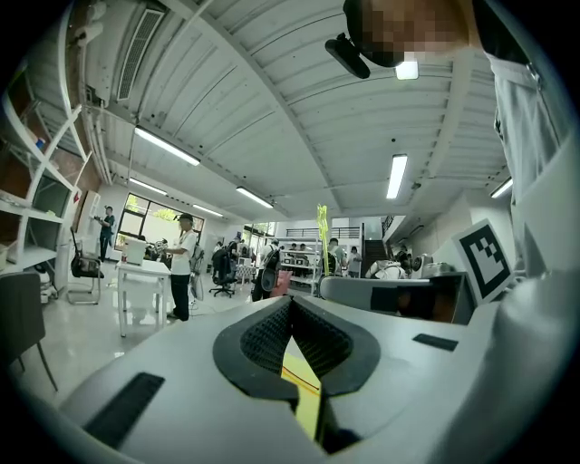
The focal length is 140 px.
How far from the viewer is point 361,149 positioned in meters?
1.951

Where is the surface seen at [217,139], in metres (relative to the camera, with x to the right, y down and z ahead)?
(-1.282, -1.616, 1.968)

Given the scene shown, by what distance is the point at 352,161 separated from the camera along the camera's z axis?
2.269 m

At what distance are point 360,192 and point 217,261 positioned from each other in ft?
13.415

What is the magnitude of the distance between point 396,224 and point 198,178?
6876mm

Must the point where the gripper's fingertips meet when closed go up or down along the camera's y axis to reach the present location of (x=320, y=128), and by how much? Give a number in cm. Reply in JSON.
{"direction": "up", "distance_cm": 155.5}

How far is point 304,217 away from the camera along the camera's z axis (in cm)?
497.1

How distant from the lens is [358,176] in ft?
8.703

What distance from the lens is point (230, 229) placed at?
5.818 meters

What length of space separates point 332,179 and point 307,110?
1.719 meters

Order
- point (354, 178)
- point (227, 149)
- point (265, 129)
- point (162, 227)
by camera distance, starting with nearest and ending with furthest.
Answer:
point (265, 129) < point (227, 149) < point (354, 178) < point (162, 227)

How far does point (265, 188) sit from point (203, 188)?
77.32 inches

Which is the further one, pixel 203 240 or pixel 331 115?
pixel 203 240

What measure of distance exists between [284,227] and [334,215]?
218.3 centimetres

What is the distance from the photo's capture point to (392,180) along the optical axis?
1899 millimetres

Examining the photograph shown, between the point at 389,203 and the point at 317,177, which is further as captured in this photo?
the point at 389,203

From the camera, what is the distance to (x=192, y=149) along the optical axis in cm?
214.2

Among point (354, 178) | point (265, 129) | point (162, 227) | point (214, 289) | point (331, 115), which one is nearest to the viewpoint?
point (331, 115)

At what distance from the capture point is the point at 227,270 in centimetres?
334.7

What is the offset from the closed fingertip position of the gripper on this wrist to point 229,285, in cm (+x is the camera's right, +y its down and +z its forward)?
(-185.1, 163.3, 370.6)

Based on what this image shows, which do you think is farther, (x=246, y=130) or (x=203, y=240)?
(x=203, y=240)

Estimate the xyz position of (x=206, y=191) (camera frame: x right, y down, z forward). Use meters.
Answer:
(-2.673, -1.254, 3.875)

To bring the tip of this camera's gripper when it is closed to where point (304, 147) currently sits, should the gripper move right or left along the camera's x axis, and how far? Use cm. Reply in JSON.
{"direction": "right", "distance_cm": 20.1}

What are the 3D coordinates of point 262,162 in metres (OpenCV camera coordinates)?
(-0.567, -1.400, 2.599)

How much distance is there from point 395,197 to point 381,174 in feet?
1.807

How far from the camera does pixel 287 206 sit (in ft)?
15.146

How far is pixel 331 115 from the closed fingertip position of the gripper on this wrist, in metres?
2.160
